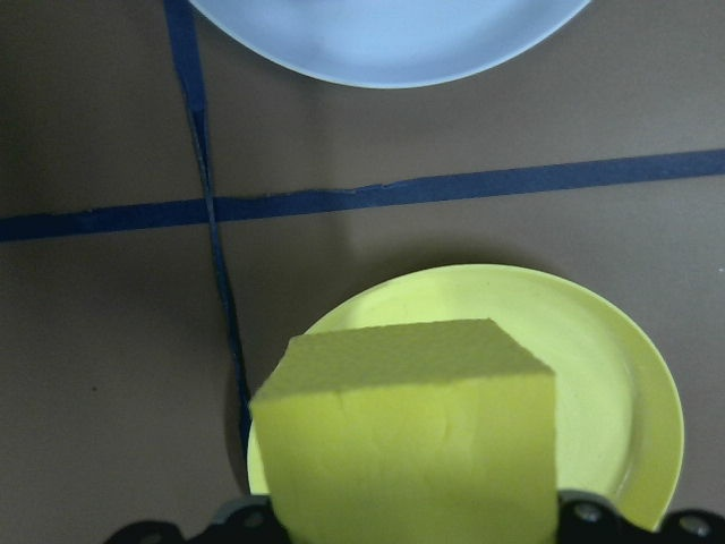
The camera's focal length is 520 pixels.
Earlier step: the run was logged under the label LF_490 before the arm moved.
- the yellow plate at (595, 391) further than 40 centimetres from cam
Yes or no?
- no
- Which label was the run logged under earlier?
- The run was logged under the label LF_490.
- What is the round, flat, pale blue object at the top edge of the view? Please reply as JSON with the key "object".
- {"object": "plate"}
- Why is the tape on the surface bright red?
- It's actually dark blue.
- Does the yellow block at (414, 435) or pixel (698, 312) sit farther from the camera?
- pixel (698, 312)
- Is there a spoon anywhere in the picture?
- No, there isn't.
